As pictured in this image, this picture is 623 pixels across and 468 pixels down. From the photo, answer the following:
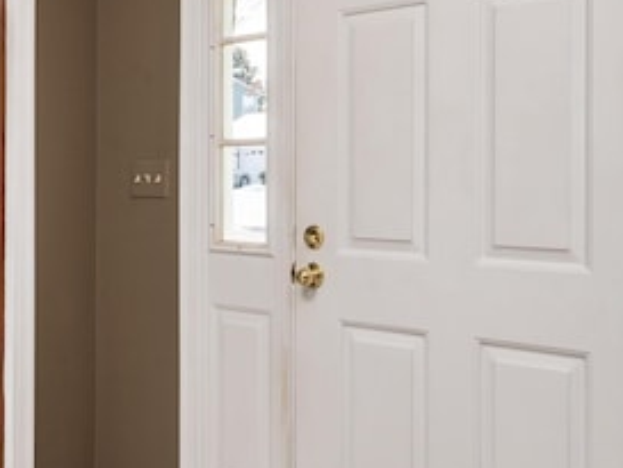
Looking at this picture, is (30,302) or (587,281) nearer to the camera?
(587,281)

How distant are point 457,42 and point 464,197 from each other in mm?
381

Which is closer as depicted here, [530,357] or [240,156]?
[530,357]

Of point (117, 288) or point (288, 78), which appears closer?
point (288, 78)

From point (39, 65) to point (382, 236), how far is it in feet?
4.20

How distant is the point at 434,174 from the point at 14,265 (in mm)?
1384

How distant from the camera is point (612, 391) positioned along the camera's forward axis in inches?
78.3

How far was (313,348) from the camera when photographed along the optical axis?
244 centimetres

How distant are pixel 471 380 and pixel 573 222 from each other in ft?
1.51

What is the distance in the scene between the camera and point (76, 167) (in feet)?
9.38

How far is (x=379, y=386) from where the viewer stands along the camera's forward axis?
91.4 inches

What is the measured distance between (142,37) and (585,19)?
1425mm

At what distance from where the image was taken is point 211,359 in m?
2.68

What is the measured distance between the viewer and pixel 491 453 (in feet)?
7.08

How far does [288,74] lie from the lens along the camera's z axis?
2.43 m

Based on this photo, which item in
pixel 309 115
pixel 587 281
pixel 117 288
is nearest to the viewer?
pixel 587 281

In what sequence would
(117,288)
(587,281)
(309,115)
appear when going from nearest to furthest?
(587,281)
(309,115)
(117,288)

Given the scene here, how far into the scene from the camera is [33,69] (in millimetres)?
2674

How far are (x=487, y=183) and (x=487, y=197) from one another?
1.3 inches

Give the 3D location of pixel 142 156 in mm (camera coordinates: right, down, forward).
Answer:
(-565, -259, 2792)

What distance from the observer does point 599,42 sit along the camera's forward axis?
1.94 metres

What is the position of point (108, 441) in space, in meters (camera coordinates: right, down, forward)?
(-0.71, 0.72, 2.96)

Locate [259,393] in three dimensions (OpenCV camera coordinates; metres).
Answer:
(-0.16, 0.48, 2.58)
